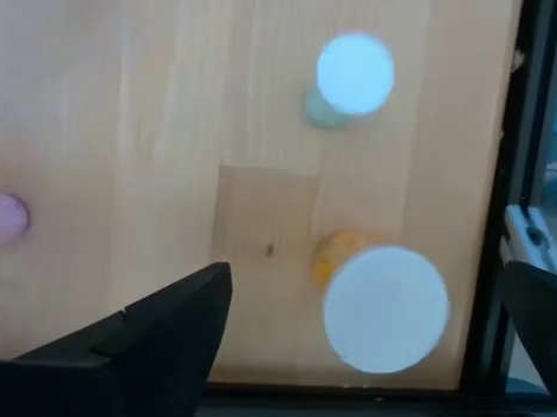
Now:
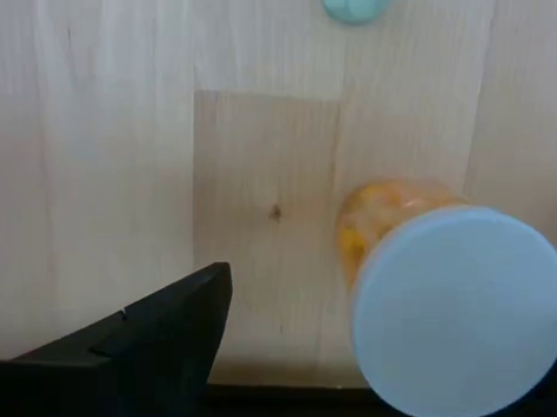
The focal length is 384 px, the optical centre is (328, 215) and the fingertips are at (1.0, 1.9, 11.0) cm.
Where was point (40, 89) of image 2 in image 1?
[115, 157]
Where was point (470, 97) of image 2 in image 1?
[402, 177]
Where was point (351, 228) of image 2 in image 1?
[325, 261]
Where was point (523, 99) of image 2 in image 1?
[438, 179]
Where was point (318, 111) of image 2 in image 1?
[301, 182]
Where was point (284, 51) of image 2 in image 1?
[280, 142]
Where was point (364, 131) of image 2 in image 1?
[333, 197]
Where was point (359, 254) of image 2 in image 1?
[327, 276]
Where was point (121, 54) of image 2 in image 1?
[172, 138]
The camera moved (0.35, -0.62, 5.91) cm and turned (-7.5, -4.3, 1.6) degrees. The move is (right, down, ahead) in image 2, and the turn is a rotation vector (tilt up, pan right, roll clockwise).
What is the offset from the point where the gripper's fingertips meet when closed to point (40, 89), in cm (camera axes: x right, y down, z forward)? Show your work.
In image 1: (115, 157)
Lens distortion: small
With the camera's turn undone = (115, 157) rotated by (7.5, 4.3, -1.6) degrees = (144, 113)
Shift in x = 144 − 40 = 104 px
Pixels from centre = 144 − 328 = -184 px
Depth = (focal length × move right − pixels from centre × move ahead) / shift = (384 × 0.35 − (-184) × 5.91) / 104 = (134.4 − (-1087.44)) / 104 = 1221.84 / 104 = 11.7 cm
Right of the camera = (x − centre x) × depth / focal length = (40 − 328) × 11.7 / 384 = -8.8 cm
Down from the camera = (y − centre y) × depth / focal length = (89 − 215) × 11.7 / 384 = -3.8 cm
Offset = (right, down, depth) − fingertips = (-8.8, -3.8, 11.7) − (1.0, 1.9, 11.0) = (-9.8, -5.7, 0.7) cm
Between the fingers? no
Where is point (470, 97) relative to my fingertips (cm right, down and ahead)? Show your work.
In image 1: (402, 177)
Lens distortion: small
With the camera's turn undone = (402, 177) rotated by (7.5, 4.3, -1.6) degrees = (433, 122)
Shift in x = 433 − 470 = -37 px
Pixels from centre = 433 − 328 = 105 px
Depth = (focal length × move right − pixels from centre × move ahead) / shift = (384 × 0.35 − 105 × 5.91) / (-37) = (134.4 − 620.55) / (-37) = -486.15 / (-37) = 13.1 cm
Right of the camera = (x − centre x) × depth / focal length = (470 − 328) × 13.1 / 384 = 4.8 cm
Down from the camera = (y − centre y) × depth / focal length = (97 − 215) × 13.1 / 384 = -4.0 cm
Offset = (right, down, depth) − fingertips = (4.8, -4.0, 13.1) − (1.0, 1.9, 11.0) = (3.8, -5.9, 2.1) cm
Between the fingers? no
